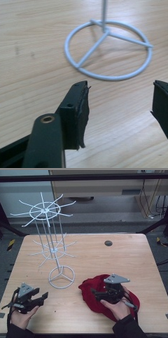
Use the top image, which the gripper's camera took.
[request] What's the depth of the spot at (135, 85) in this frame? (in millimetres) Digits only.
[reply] 198
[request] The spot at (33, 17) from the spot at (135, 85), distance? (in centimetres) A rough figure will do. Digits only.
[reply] 23
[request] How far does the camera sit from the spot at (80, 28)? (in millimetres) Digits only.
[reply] 271
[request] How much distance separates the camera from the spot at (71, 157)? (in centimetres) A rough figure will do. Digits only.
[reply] 15
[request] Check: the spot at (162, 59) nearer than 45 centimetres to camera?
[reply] yes
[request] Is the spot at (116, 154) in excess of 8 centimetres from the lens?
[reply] yes
